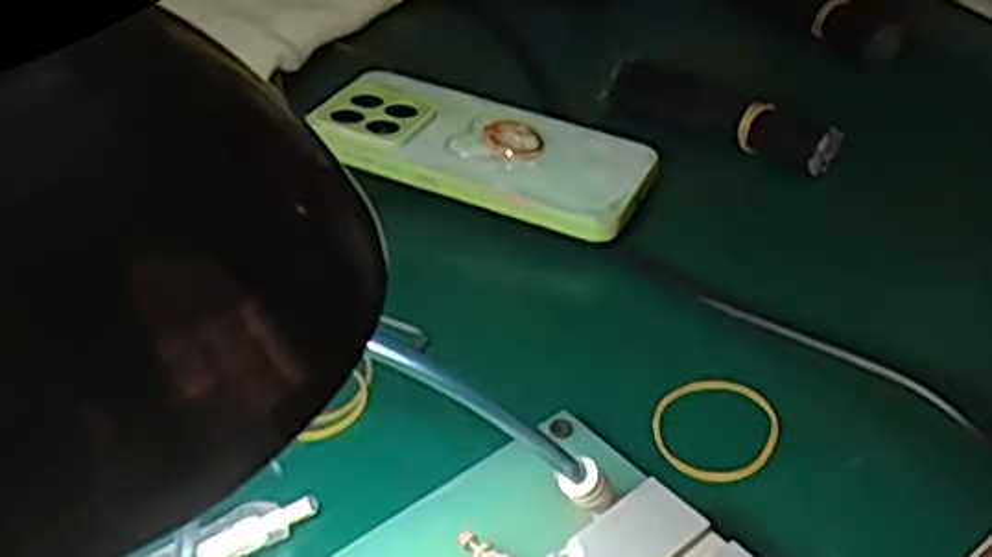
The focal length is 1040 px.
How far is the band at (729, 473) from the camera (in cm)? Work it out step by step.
Opposite edges: (651, 431), (781, 431)
Actual size parallel to the image plane ≈ 4.5 cm
Size in pixels = 781 - 651 = 130 px
Depth = focal length × actual size / size in pixels = 1040 × 4.5 / 130 = 36.0 cm
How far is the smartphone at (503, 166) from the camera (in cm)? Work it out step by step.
Opposite edges: (317, 107), (641, 199)
Actual size parallel to the image plane ≈ 15.3 cm
Size in pixels = √((641 - 317)² + (199 - 107)²) = 337 px
Depth = focal length × actual size / size in pixels = 1040 × 15.3 / 337 = 47.2 cm
